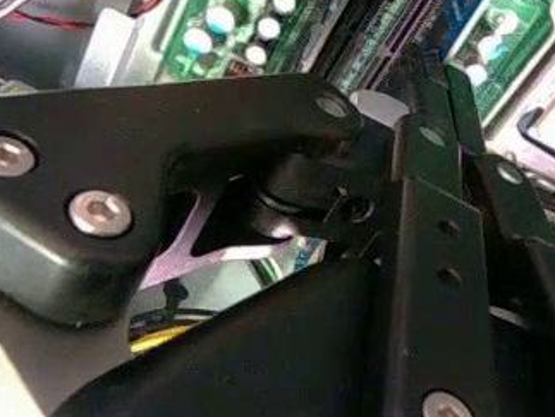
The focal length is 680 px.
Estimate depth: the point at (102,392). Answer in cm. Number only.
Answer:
6.6
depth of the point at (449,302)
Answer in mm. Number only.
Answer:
81
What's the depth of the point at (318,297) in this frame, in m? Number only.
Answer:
0.084
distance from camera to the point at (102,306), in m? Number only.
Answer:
0.078
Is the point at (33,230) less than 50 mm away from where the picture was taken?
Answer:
No
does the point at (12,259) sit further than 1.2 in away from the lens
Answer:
Yes
